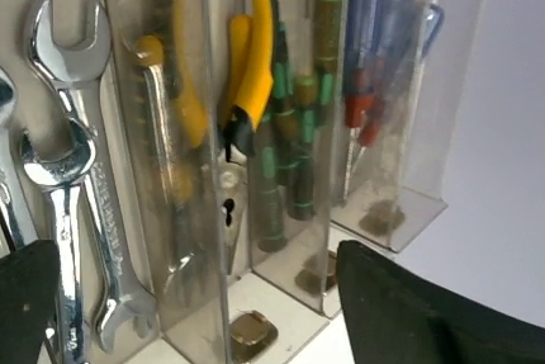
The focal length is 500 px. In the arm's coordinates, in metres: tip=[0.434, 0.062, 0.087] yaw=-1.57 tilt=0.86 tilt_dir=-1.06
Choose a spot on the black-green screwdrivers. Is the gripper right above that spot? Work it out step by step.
Black-green screwdrivers: pixel (294, 139)
Where the gripper would land: (53, 166)
Offset right in the picture ≈ 0.148 m
Offset up in the picture ≈ -0.029 m (measured in the arm's xy plane; from this camera angle, the point appears above the landing spot)
Picture right, in the arm's axes = (cos(yaw), sin(yaw)) = (cos(-1.57), sin(-1.57)) = (0.001, -1.000)
Picture up, in the arm's axes = (-sin(yaw), cos(yaw)) = (1.000, 0.001)
Move = offset right · picture right + offset up · picture up = 0.148 · (0.001, -1.000) + (-0.029) · (1.000, 0.001) = (-0.029, -0.148) m
New position = tip + move = (0.434, 0.062) + (-0.029, -0.148) = (0.405, -0.086) m
Distance to move = √((-0.029)² + (-0.148)²) = 0.151 m
Lined up (within 0.02 m)? 0.151 ≥ 0.02, so no
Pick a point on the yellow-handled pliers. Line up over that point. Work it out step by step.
Yellow-handled pliers: pixel (250, 37)
Where the gripper would land: (53, 166)
Offset right in the picture ≈ 0.100 m
Offset up in the picture ≈ 0.038 m
Picture right, in the arm's axes = (cos(yaw), sin(yaw)) = (cos(-1.57), sin(-1.57)) = (0.001, -1.000)
Picture up, in the arm's axes = (-sin(yaw), cos(yaw)) = (1.000, 0.001)
Move = offset right · picture right + offset up · picture up = 0.100 · (0.001, -1.000) + 0.038 · (1.000, 0.001) = (0.038, -0.100) m
New position = tip + move = (0.434, 0.062) + (0.038, -0.100) = (0.472, -0.038) m
Distance to move = √(0.038² + (-0.100)²) = 0.107 m
Lined up before the move (within 0.02 m)? 0.107 ≥ 0.02, so no
